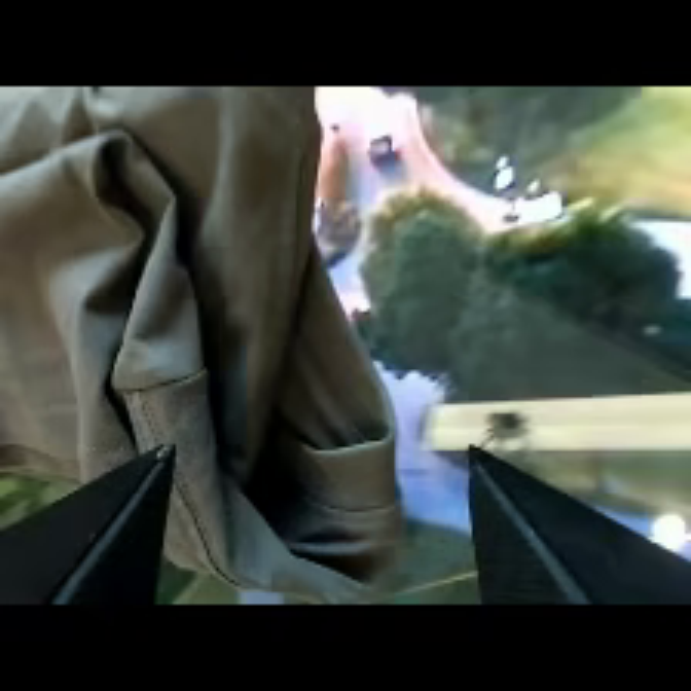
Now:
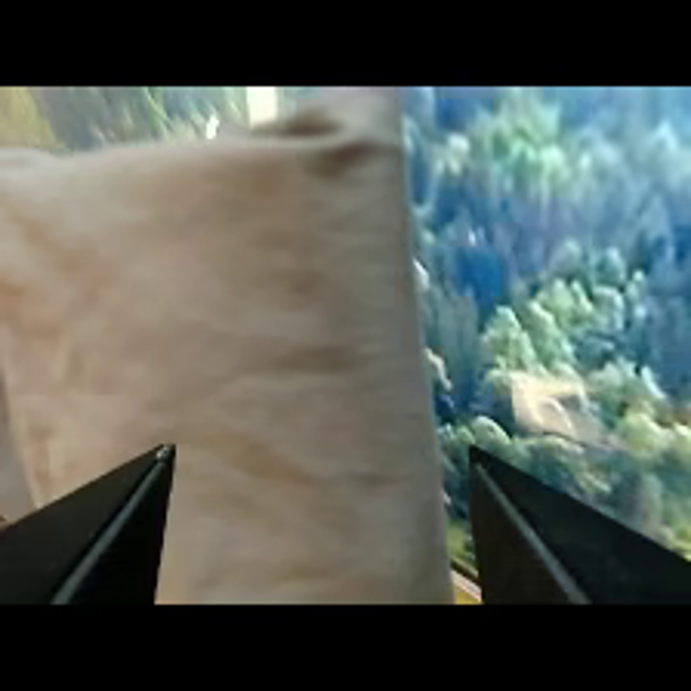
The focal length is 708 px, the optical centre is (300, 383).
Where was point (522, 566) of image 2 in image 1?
on the gripper
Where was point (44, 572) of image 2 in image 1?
on the gripper
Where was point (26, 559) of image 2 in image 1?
on the gripper
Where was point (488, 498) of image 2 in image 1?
on the gripper
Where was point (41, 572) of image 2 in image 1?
on the gripper
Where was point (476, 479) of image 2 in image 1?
on the gripper
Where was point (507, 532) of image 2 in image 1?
on the gripper
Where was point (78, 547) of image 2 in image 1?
on the gripper
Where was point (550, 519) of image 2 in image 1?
on the gripper
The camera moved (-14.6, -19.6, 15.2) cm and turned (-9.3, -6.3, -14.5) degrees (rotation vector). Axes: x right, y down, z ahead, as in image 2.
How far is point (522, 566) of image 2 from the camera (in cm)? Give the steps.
Match in image 1: it moves with the camera, so can't triangulate
Depth by eye ≈ 13.2 cm
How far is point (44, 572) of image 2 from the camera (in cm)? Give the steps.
Match in image 1: it moves with the camera, so can't triangulate
Depth by eye ≈ 10.6 cm
